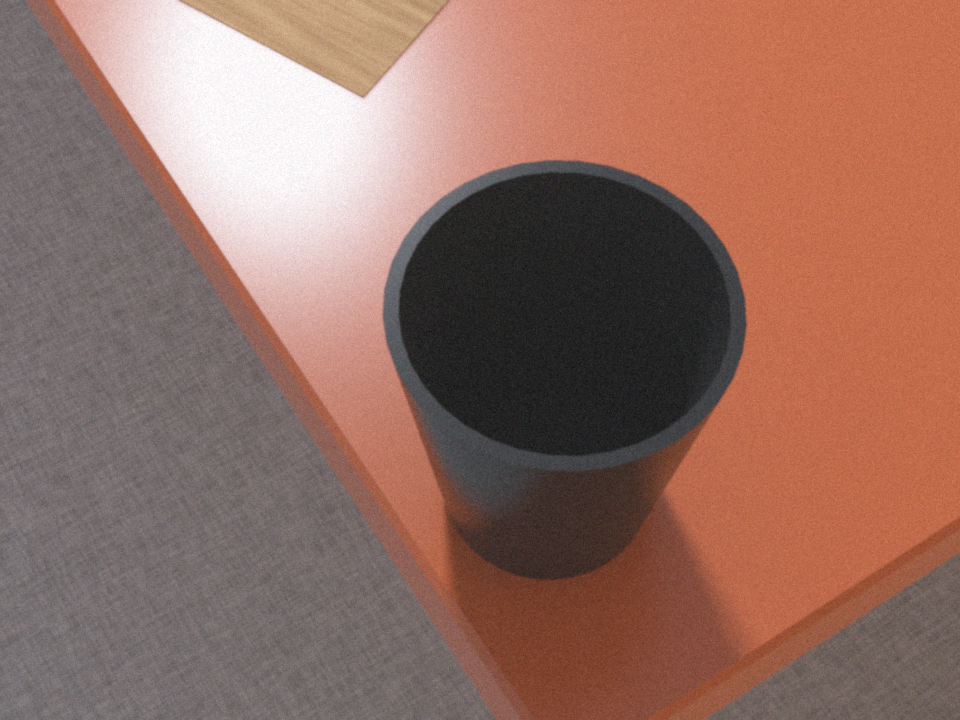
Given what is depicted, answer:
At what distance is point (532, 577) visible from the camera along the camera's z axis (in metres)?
0.355

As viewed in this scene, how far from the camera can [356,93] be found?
0.424 meters

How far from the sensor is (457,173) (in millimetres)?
412

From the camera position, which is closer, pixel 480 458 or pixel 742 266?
pixel 480 458

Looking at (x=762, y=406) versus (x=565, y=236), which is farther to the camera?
(x=762, y=406)

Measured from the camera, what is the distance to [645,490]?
1.015 ft

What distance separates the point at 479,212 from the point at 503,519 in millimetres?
62

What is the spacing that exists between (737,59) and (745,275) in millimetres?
70

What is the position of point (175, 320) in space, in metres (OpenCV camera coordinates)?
(-0.224, -0.029, 1.166)

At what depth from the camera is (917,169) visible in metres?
0.413

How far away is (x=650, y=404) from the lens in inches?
13.86

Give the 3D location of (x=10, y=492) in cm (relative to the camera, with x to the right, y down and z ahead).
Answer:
(-32.5, 9.2, 109.6)

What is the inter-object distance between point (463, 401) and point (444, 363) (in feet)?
0.068

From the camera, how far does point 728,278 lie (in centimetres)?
30.3

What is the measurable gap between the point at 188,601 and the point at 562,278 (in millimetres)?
769

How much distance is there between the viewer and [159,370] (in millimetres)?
1145

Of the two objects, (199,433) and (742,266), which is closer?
(742,266)
